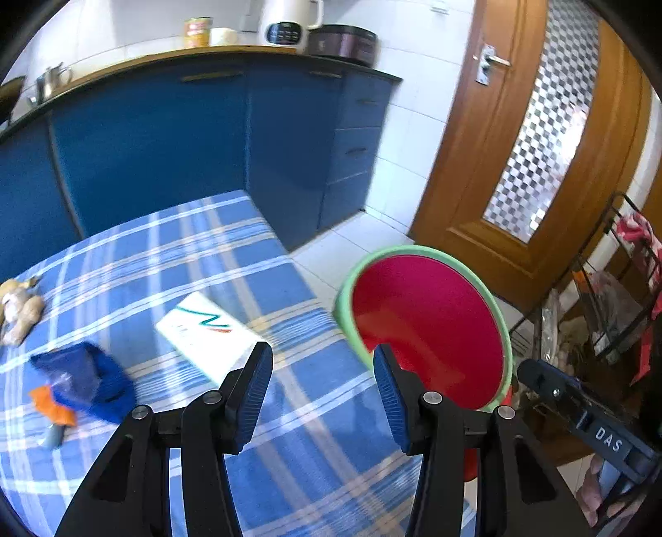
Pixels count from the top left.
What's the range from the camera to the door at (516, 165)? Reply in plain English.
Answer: The camera sees the door at (516, 165) at a depth of 712 mm.
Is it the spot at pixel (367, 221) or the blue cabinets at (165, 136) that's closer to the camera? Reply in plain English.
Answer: The spot at pixel (367, 221) and the blue cabinets at (165, 136) differ in depth, and the closer of them is the blue cabinets at (165, 136).
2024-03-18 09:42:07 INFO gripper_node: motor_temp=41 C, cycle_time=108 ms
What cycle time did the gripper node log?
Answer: 108 ms
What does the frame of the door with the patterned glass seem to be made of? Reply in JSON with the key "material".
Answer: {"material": "wood"}
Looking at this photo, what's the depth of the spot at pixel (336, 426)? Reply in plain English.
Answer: Along the camera's viewing axis, the spot at pixel (336, 426) is 165 mm out.
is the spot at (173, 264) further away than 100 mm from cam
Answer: Yes
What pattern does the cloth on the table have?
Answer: Blue and white plaid
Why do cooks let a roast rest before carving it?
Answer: Resting lets the juices settle back through the meat, so less runs out when it is cut.
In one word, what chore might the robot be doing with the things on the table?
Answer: Tidying
